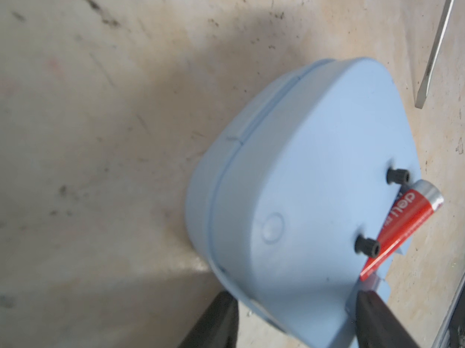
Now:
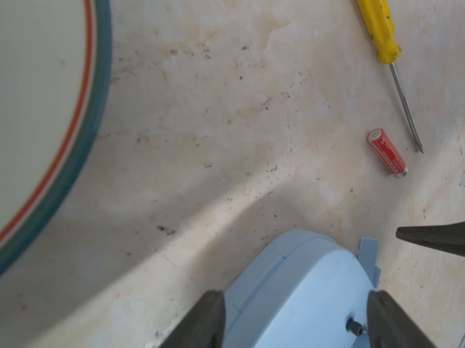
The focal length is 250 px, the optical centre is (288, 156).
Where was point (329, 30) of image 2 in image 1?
out of view
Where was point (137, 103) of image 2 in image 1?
out of view
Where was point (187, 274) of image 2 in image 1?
[134, 108]
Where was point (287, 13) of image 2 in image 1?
out of view
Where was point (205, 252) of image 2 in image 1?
[167, 85]
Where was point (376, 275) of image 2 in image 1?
hidden
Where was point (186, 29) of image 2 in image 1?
out of view
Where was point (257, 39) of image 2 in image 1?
out of view
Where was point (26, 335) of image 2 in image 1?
out of view
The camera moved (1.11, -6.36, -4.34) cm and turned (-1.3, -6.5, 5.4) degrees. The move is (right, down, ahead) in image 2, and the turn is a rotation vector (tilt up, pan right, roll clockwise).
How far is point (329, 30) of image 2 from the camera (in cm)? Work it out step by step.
Same point in image 1: out of view, so can't triangulate
Depth by eye ~ 16.7 cm
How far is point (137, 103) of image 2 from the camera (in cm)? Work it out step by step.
Same point in image 1: out of view, so can't triangulate
Depth by eye ~ 10.4 cm
